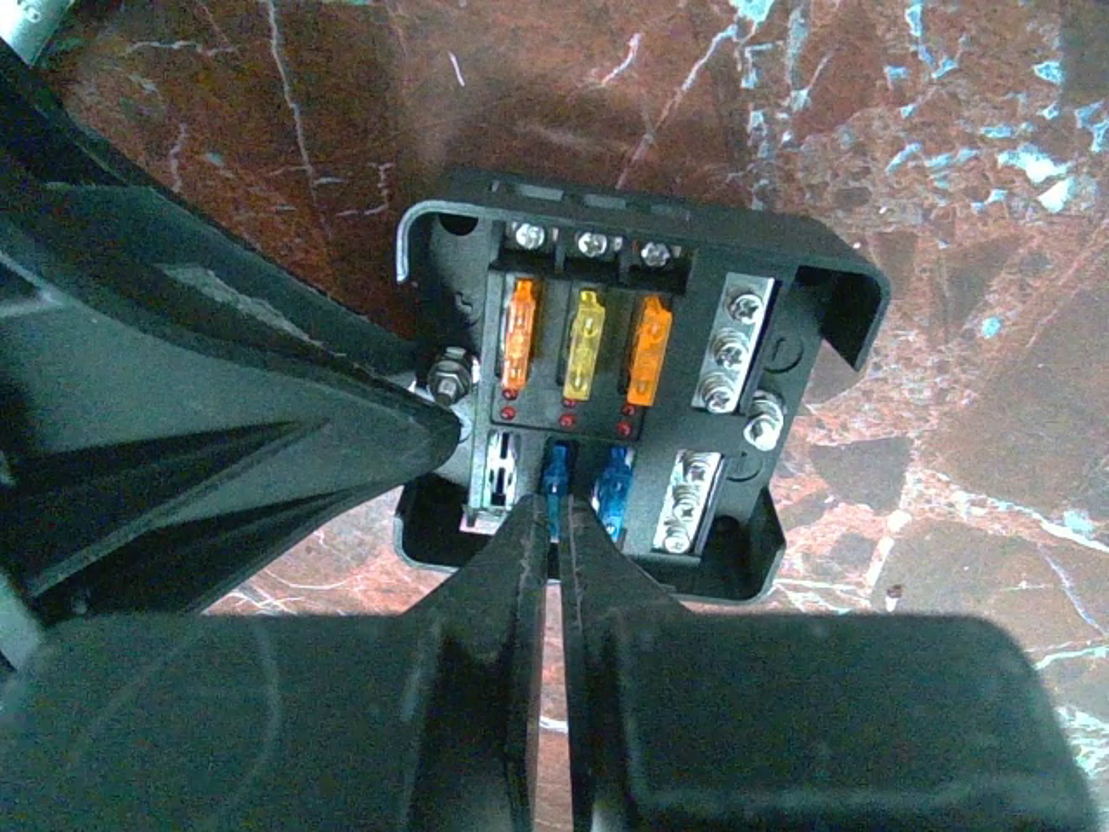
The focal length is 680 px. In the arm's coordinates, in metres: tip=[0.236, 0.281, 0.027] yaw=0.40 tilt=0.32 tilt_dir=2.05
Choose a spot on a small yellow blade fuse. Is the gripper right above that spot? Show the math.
Small yellow blade fuse: pixel (586, 328)
Spot straight below the gripper: (535, 486)
Error right in the picture ~ 0.010 m
Error up in the picture ~ 0.042 m
Picture right, in the arm's axes = (cos(yaw), sin(yaw)) = (cos(0.40), sin(0.40)) = (0.921, 0.389)
Picture up, in the arm's axes = (-sin(yaw), cos(yaw)) = (-0.389, 0.921)
Move = error right * picture right + error up * picture up = 0.010 * (0.921, 0.389) + 0.042 * (-0.389, 0.921) = (-0.007, 0.043) m
Target = tip + move = (0.236, 0.281) + (-0.007, 0.043) = (0.229, 0.324) m
Length of the move = sqrt((-0.007)**2 + 0.043**2) = 0.044 m
Lined up (within 0.02 m)? 0.044 >= 0.02, so no
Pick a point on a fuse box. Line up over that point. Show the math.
Fuse box: pixel (642, 330)
Spot straight below the gripper: (535, 486)
Error right in the picture ~ 0.021 m
Error up in the picture ~ 0.042 m
Picture right, in the arm's axes = (cos(yaw), sin(yaw)) = (cos(0.40), sin(0.40)) = (0.921, 0.389)
Picture up, in the arm's axes = (-sin(yaw), cos(yaw)) = (-0.389, 0.921)
Move = error right * picture right + error up * picture up = 0.021 * (0.921, 0.389) + 0.042 * (-0.389, 0.921) = (0.003, 0.047) m
Target = tip + move = (0.236, 0.281) + (0.003, 0.047) = (0.239, 0.328) m
Length of the move = sqrt(0.003**2 + 0.047**2) = 0.047 m
Lined up before the move (within 0.02 m)? 0.047 >= 0.02, so no
